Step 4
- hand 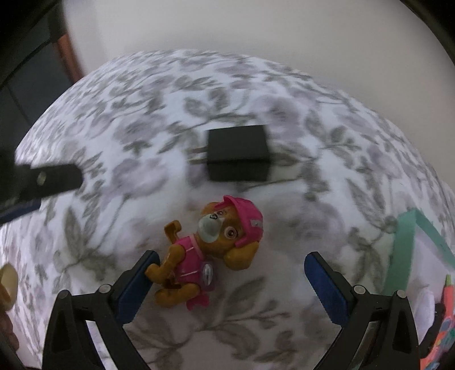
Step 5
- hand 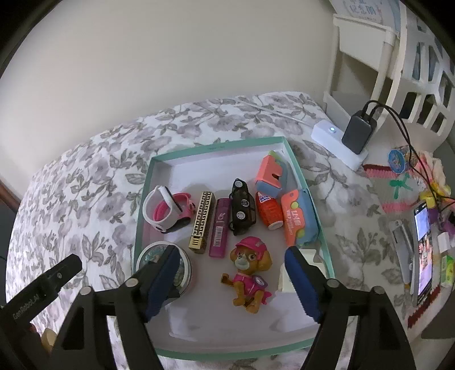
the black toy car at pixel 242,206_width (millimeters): 30
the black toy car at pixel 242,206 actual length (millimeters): 69
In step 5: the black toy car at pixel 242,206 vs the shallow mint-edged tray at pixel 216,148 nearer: black toy car
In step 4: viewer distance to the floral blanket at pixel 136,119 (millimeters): 184
